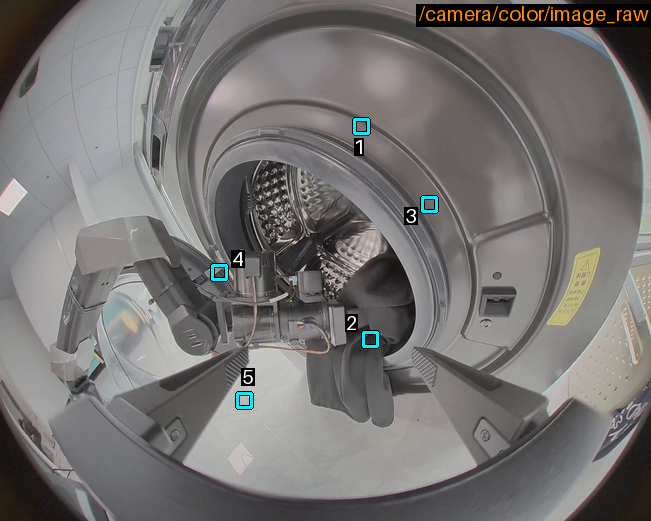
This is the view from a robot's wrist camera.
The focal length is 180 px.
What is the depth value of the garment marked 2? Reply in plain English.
Measured from the camera, the garment marked 2 is 21.3 centimetres away.
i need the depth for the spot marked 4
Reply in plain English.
The spot marked 4 has a depth from the camera of 31.1 centimetres.
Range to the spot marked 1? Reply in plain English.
The image puts the spot marked 1 at a depth of 7.3 centimetres.
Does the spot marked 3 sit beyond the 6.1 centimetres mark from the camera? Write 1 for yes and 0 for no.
1
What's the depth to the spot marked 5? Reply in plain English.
The distance from the camera to the spot marked 5 is 54.2 centimetres.
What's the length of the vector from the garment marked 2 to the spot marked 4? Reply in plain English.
Straight-line distance, the garment marked 2 to the spot marked 4: 29.3 centimetres.
